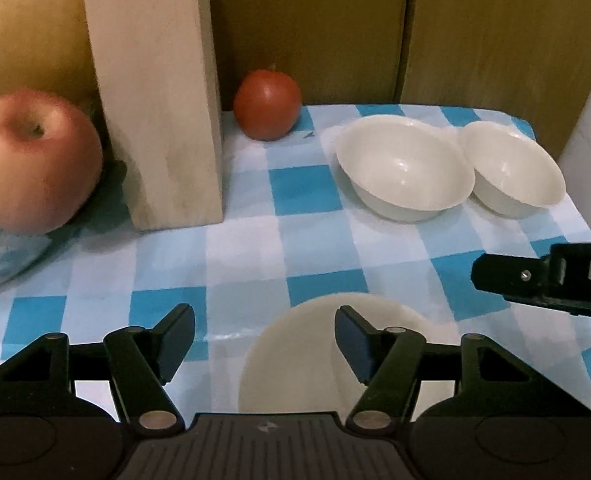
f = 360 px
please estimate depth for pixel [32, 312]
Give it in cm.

21.8 centimetres.

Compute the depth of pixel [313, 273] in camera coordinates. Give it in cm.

25.2 centimetres.

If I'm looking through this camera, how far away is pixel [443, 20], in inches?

12.5 inches.

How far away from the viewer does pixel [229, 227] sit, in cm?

27.4 centimetres.

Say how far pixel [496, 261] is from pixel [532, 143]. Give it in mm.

241 millimetres.

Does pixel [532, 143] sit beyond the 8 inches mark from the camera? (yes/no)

Yes.

